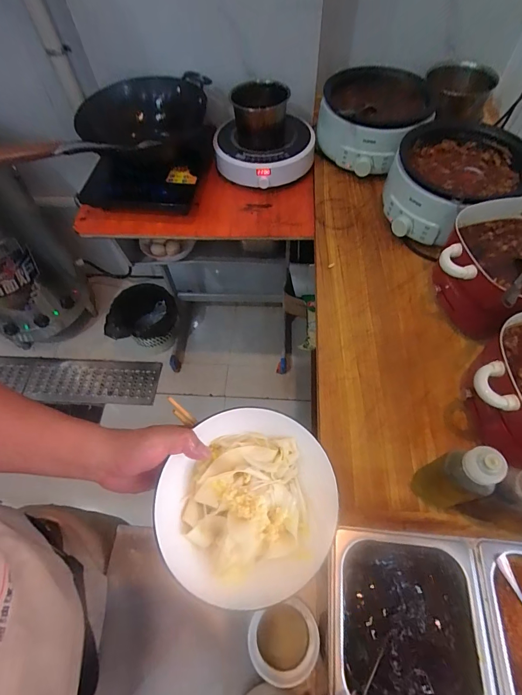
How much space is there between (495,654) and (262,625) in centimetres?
25.5

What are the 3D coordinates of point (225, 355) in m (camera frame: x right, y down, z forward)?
(-0.159, 0.038, 1.623)

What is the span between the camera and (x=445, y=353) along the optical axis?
682 mm

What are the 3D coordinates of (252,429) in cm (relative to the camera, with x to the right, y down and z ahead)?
(-1.1, 9.9, 43.5)

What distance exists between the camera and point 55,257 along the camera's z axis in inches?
61.09

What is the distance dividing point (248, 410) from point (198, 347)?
4.542ft

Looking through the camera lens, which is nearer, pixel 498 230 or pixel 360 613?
pixel 360 613

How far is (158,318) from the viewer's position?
1572 millimetres

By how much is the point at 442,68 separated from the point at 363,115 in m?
0.307

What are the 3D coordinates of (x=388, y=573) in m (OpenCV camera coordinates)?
(0.154, 0.273, 0.434)

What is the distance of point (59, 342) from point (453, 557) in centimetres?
178.8

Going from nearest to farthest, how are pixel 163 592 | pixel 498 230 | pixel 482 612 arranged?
pixel 482 612
pixel 163 592
pixel 498 230

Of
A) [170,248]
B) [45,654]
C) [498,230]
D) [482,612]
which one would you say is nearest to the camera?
[45,654]

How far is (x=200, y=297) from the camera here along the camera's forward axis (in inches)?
61.33

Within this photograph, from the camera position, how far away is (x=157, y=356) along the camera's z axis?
5.243 ft

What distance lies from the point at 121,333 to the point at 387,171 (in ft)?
3.598

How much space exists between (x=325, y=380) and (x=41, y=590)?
48.0 cm

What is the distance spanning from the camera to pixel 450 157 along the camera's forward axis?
81.7 centimetres

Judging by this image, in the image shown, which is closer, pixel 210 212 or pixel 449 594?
pixel 449 594

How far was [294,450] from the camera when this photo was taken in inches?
16.89

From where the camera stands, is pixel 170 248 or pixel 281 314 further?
pixel 281 314

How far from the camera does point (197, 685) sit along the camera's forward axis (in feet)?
1.514

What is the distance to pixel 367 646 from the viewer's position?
1.319ft
